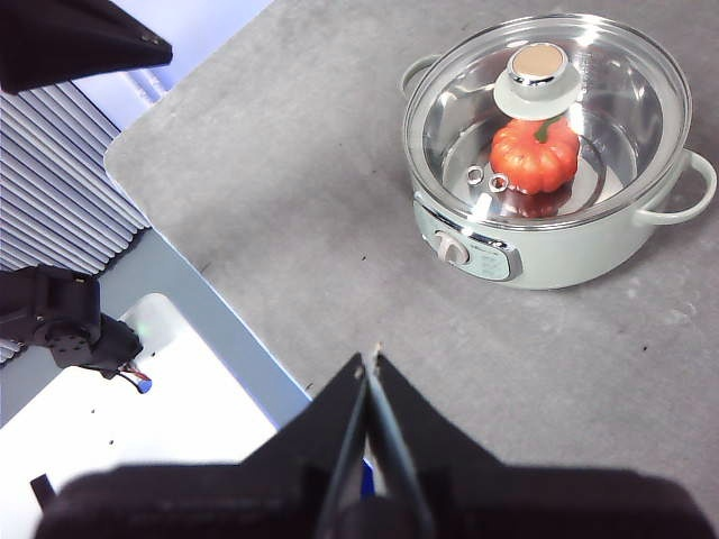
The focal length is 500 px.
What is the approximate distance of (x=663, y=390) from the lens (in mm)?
449

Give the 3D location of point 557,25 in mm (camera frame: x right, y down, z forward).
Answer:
(178, -229, 480)

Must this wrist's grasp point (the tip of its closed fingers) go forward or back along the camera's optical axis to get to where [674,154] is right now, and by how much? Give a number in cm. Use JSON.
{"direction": "forward", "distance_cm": 26.3}

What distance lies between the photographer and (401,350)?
1.731 ft

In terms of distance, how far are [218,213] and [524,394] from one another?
1.454 feet

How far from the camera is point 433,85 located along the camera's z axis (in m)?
0.502

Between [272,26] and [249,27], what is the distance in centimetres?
4.2

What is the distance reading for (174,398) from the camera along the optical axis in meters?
0.565

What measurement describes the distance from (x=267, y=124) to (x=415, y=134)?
1.043ft

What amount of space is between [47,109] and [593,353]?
1321mm

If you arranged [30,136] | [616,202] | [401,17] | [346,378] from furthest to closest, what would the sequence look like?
1. [30,136]
2. [401,17]
3. [616,202]
4. [346,378]

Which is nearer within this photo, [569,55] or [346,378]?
[346,378]

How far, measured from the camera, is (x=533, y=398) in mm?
474

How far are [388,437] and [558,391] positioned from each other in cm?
42.2

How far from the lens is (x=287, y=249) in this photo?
0.622 meters

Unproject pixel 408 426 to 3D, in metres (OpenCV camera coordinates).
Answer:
(0.007, 0.028, 0.091)

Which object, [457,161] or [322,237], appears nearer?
[457,161]

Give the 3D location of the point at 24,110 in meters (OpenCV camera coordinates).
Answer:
(-0.810, -0.371, 1.193)

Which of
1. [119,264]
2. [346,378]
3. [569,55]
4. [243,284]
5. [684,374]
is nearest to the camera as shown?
[346,378]

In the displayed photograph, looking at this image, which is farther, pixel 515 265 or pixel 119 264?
pixel 119 264

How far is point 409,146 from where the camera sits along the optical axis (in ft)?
1.578

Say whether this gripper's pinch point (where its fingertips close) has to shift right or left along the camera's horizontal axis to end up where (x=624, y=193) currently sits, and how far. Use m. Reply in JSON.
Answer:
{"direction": "right", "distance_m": 0.201}

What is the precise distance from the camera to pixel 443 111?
0.511 meters

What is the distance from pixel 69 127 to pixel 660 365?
1.380 m

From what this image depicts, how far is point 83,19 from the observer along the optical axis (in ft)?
0.774

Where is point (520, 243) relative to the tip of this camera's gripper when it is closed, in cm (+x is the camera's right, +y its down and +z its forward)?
(13.1, -4.7, 30.1)

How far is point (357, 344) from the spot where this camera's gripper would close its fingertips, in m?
0.414
